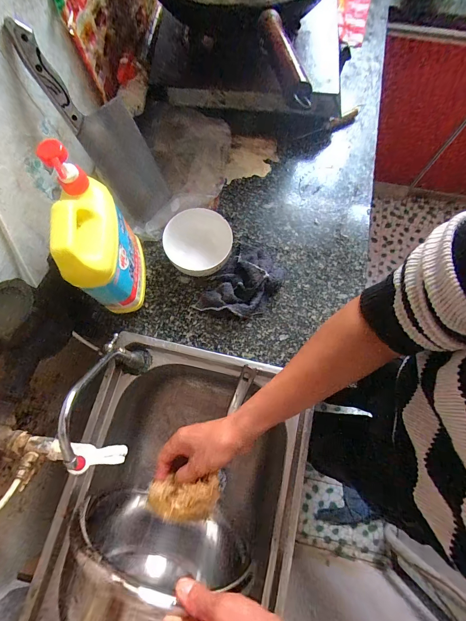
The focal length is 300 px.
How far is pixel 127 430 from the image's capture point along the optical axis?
0.618 meters

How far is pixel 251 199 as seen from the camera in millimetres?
608

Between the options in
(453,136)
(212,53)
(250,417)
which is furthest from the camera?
(453,136)

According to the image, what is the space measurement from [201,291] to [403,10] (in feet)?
3.140

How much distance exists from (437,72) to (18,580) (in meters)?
1.828

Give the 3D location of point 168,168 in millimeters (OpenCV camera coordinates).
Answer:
(-131, -286, 605)

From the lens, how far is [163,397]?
64.2cm

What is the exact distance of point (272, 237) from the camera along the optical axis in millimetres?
583

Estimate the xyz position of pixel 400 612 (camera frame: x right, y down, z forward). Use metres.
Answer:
(0.455, 0.820, 0.813)

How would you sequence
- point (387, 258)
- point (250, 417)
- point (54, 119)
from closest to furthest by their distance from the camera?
point (250, 417), point (54, 119), point (387, 258)

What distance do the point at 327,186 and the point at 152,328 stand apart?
450 mm

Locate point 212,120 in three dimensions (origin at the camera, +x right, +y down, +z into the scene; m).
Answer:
(-0.044, -0.409, 0.644)

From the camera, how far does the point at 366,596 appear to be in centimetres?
85.3

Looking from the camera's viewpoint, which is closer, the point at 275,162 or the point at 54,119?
the point at 54,119

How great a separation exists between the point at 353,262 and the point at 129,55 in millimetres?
567

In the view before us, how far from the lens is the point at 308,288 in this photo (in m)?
0.553

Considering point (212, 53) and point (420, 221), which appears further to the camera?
point (420, 221)

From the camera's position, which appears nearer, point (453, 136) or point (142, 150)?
point (142, 150)

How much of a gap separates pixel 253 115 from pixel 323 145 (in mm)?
164

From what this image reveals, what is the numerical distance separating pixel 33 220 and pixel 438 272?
0.513 metres

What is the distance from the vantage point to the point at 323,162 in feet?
2.116

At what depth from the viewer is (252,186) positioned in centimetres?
61.8

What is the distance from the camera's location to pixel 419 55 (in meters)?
0.964
